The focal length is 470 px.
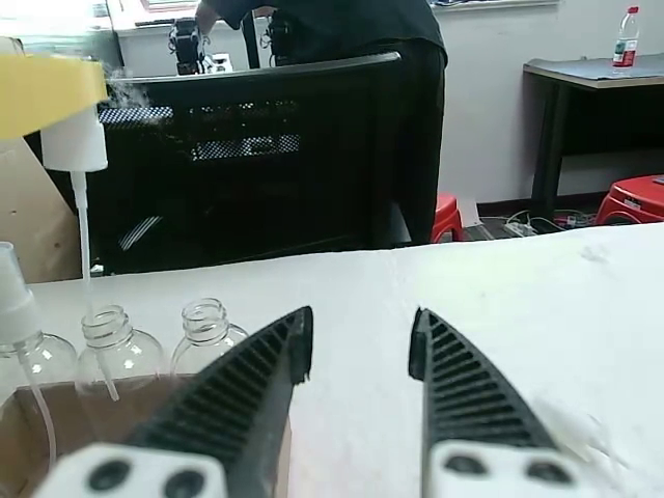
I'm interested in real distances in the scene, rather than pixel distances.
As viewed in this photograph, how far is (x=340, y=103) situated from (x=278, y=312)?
272 millimetres

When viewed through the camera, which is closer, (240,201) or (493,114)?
(240,201)

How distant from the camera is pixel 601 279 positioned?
0.448 m

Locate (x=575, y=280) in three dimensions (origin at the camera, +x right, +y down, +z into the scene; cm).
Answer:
(23.8, 3.8, 45.1)

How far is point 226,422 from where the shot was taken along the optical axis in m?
0.084

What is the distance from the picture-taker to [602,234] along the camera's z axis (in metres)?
0.528

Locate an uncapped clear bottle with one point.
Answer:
(107, 334)

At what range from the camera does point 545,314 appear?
0.405m

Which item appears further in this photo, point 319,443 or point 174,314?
point 174,314

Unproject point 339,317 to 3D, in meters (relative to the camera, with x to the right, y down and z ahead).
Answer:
(0.012, 0.070, 0.425)

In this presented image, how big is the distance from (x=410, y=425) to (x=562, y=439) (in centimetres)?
9.4

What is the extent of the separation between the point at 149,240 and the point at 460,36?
5.478 ft

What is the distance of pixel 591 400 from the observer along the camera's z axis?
12.52 inches

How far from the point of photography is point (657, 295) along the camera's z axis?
1.365ft

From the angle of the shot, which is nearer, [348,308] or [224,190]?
[348,308]

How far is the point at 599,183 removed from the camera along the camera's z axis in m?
2.004

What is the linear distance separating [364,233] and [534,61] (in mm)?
1647

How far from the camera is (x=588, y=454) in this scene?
0.930ft

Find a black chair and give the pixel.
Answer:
[260, 156]
